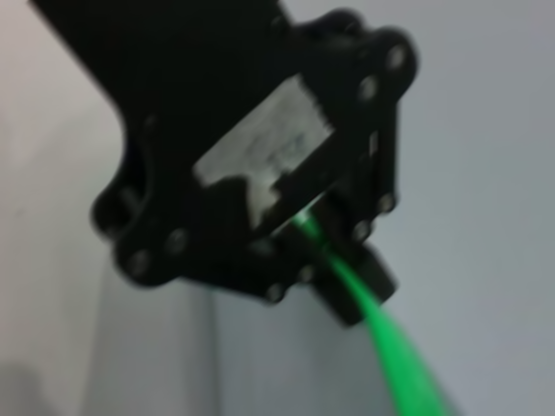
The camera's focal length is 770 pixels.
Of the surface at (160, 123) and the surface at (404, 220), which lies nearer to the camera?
the surface at (160, 123)
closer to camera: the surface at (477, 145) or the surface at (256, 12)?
the surface at (256, 12)
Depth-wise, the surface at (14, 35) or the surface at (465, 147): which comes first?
the surface at (14, 35)
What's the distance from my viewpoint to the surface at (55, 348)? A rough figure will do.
~13 inches
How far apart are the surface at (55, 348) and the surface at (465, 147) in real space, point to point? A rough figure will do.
~10 inches
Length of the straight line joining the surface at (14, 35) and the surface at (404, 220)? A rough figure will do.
~10 inches
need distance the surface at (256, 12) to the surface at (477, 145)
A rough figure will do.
~13 inches
